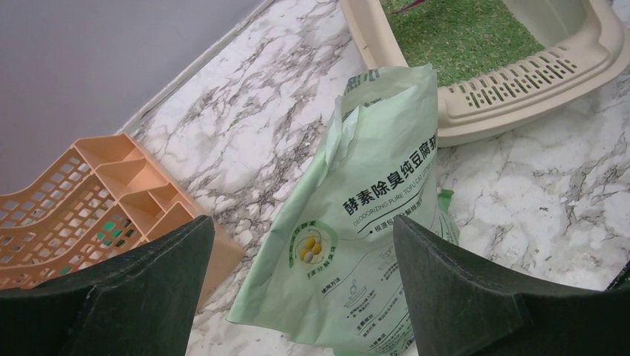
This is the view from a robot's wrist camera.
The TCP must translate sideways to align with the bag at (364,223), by 0.044 m to the right.
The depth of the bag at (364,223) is 0.251 m.
